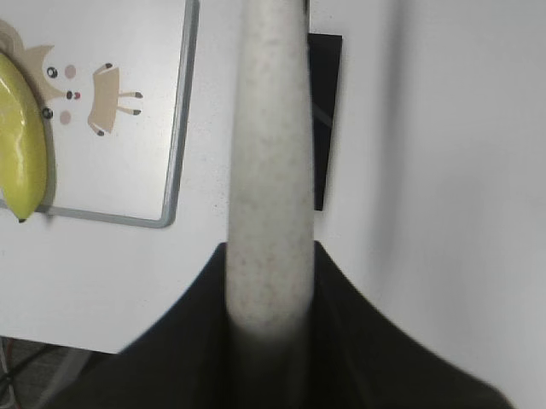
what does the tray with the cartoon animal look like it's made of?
probably plastic

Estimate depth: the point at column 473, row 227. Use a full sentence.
The depth at the point at column 473, row 227 is 374 millimeters.

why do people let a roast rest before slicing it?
resting helps the meat hold on to its juices when it's cut.

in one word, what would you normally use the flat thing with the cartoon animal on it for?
serving

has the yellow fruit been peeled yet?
no, it still has its skin on.

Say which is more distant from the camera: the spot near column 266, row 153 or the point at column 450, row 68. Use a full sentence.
Between the spot near column 266, row 153 and the point at column 450, row 68, the greater distance from the camera belongs to the point at column 450, row 68.

